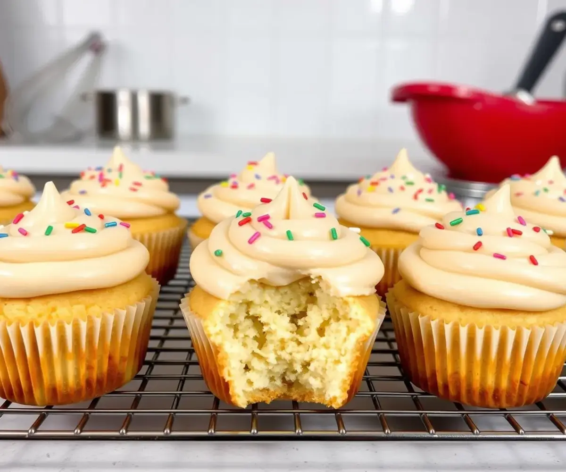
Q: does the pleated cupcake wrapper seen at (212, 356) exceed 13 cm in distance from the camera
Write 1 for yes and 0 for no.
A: 1
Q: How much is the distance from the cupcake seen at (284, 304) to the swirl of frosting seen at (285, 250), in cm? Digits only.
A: 2.5
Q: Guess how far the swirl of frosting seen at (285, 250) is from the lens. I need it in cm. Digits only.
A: 26.5
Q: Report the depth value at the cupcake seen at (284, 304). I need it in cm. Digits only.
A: 28.1
